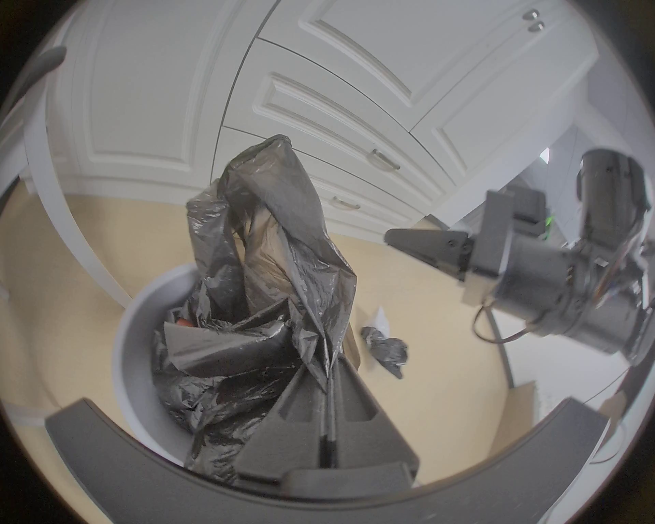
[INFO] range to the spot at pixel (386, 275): 0.781 meters
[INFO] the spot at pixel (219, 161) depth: 0.341 meters
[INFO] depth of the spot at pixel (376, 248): 0.853 meters
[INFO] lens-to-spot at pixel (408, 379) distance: 0.541 meters
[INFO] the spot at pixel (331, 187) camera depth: 0.498 meters
